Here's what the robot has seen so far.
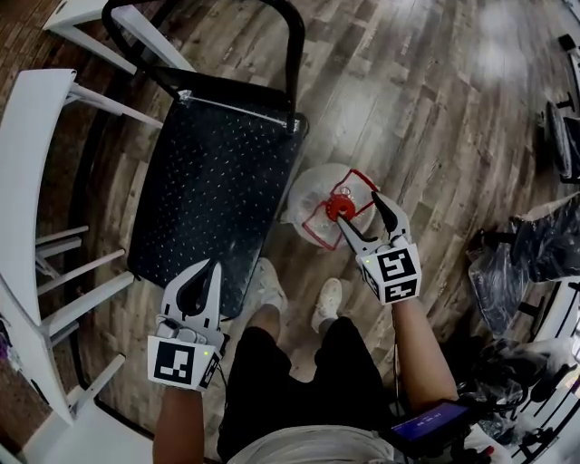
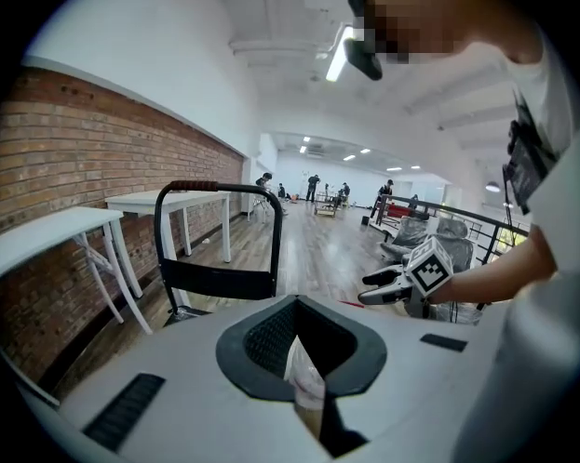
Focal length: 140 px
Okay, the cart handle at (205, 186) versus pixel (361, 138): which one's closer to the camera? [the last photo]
the cart handle at (205, 186)

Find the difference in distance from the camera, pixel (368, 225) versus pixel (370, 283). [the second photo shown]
3.60 m

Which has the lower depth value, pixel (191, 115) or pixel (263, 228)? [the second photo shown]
pixel (191, 115)

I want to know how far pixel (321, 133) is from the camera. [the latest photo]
2.84 m

